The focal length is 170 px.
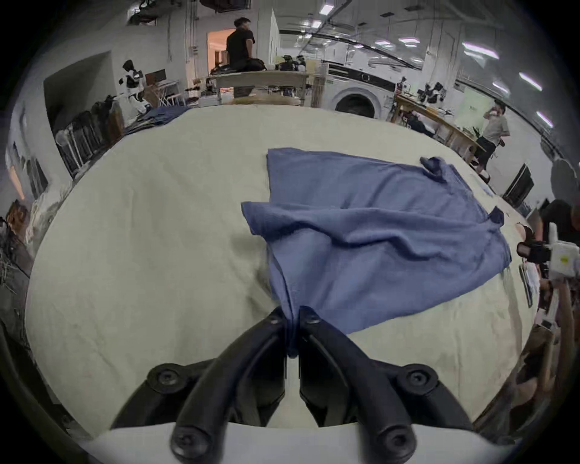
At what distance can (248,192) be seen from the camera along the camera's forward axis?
0.246 m

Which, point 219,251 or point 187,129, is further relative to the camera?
point 187,129

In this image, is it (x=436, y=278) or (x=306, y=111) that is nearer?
(x=436, y=278)

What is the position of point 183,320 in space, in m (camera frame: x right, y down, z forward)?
(-0.105, 0.087, 0.133)

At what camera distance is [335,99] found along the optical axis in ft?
3.389

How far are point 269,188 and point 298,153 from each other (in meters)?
0.123

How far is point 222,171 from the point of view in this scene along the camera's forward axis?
0.910 feet

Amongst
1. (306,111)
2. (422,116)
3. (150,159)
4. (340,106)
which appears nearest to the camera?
(150,159)

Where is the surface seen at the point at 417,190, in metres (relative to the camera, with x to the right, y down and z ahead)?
(0.268, -0.089, 0.293)

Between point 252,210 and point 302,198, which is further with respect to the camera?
point 302,198

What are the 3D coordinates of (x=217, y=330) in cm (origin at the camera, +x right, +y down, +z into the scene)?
(-6.8, 9.1, 13.3)

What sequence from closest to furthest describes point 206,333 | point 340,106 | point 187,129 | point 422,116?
point 206,333, point 187,129, point 340,106, point 422,116

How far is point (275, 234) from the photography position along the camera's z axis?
180 millimetres

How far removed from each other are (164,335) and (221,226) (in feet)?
0.471

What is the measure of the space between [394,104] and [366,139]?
1.155 metres

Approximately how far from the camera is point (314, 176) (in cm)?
27.6

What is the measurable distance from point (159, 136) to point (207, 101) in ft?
10.693

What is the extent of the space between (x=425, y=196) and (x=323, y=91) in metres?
1.199

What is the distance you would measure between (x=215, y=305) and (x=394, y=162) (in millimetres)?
486

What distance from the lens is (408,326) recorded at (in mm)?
145

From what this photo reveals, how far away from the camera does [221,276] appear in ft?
0.546

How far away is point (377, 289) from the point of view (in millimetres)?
169

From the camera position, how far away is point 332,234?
188 millimetres
